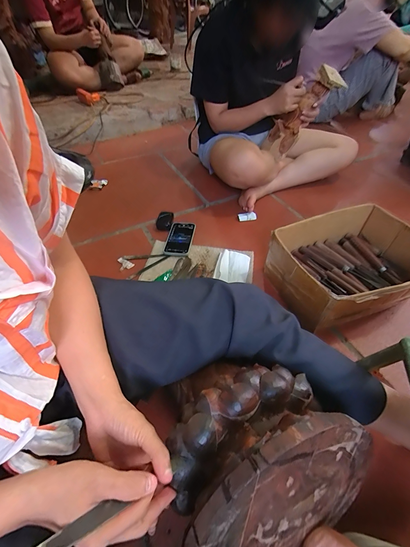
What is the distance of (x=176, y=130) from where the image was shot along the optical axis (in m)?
1.393

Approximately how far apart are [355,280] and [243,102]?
701 mm

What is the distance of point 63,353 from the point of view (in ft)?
1.049

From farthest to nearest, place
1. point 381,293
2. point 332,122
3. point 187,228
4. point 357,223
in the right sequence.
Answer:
point 332,122 → point 187,228 → point 357,223 → point 381,293

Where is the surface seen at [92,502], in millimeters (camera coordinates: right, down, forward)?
(-104, 211, 239)

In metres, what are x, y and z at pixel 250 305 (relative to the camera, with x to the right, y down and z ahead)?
(0.069, 0.049, 0.394)

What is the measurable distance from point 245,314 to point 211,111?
2.760 feet

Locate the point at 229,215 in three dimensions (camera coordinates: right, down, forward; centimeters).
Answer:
(8.6, -20.4, 90.6)

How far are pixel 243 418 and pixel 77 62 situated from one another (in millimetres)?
1912

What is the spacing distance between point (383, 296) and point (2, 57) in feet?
2.003

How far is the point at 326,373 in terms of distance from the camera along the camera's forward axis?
0.379 metres

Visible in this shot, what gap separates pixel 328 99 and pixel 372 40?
1.080 ft

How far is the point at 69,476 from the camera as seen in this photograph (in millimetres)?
242

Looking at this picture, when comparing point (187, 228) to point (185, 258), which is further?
point (187, 228)

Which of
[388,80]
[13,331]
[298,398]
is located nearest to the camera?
[13,331]

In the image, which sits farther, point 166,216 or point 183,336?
point 166,216

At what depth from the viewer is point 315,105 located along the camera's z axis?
76.9 cm

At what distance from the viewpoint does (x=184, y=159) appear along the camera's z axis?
3.758 feet

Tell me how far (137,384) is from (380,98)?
69.50 inches

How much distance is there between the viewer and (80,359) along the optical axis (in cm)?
32.0

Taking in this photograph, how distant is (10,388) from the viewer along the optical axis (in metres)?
0.247

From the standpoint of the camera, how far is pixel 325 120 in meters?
1.524

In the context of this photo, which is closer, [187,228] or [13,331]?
[13,331]
